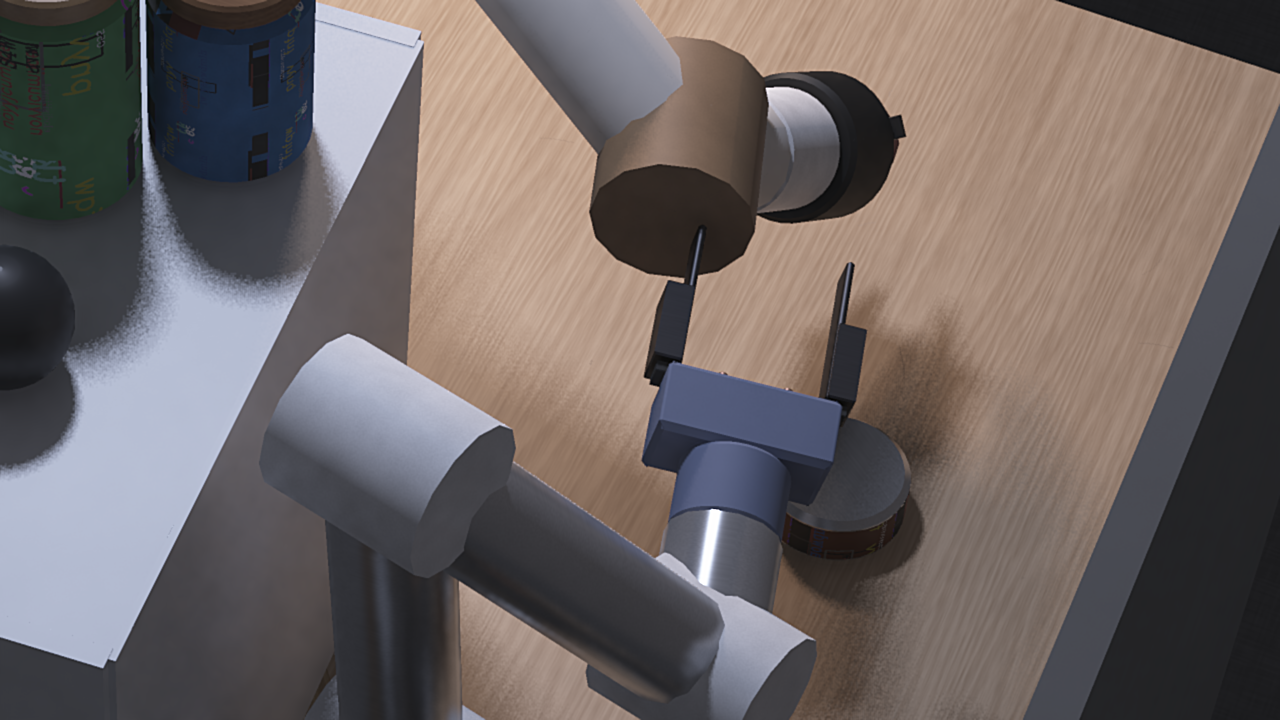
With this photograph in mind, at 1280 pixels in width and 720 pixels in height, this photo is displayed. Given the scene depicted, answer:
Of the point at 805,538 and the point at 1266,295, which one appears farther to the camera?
the point at 805,538

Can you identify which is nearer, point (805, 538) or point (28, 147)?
point (28, 147)

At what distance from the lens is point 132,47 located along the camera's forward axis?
1.923 meters

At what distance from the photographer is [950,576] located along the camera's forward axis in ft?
7.743

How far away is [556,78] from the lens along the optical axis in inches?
85.32

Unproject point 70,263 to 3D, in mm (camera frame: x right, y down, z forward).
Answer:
(-269, -46, 1964)

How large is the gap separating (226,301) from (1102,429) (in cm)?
67.6

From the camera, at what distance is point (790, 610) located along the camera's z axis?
233.5 centimetres

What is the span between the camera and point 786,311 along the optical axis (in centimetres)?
248.1

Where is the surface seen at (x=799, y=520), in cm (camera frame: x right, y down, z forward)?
(9.0, 9.0, 233.9)

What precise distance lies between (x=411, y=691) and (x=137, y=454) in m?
0.179

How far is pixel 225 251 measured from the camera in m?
1.976

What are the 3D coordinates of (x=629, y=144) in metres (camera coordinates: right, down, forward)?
(-0.005, -0.111, 2.146)

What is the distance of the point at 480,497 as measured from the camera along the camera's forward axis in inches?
72.98

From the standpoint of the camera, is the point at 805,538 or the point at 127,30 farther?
the point at 805,538

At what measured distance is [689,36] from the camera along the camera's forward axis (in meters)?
2.626

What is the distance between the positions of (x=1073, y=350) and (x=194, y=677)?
0.707 meters

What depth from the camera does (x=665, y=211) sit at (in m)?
2.153

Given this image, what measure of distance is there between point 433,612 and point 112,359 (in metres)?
0.190

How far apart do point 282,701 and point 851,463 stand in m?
0.373

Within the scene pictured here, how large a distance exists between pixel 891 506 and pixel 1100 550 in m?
0.691
